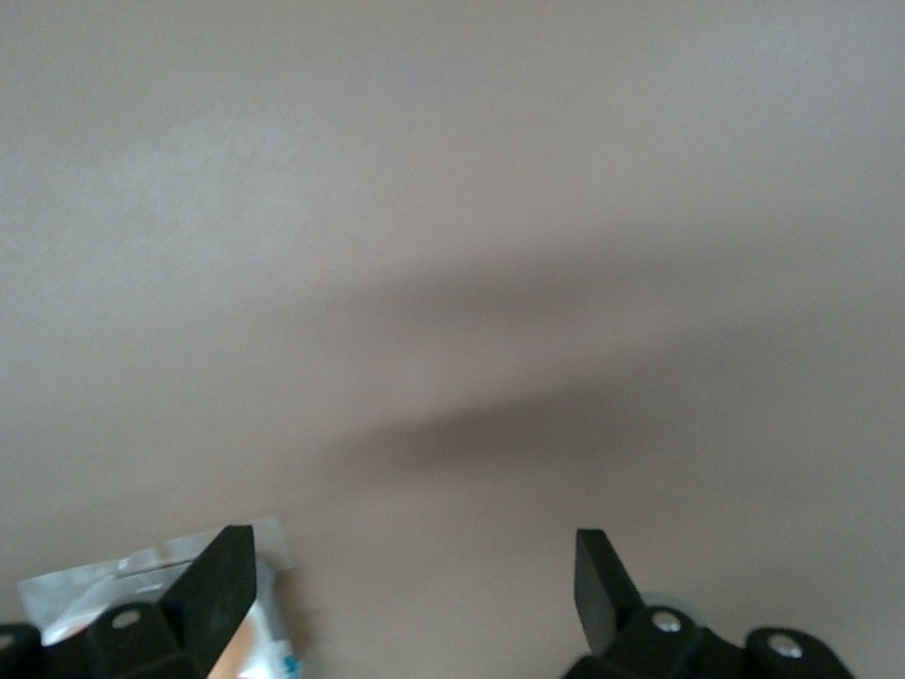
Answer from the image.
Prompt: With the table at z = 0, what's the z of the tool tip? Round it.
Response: about 0.11 m

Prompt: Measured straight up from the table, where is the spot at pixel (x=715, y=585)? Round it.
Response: about 0.00 m

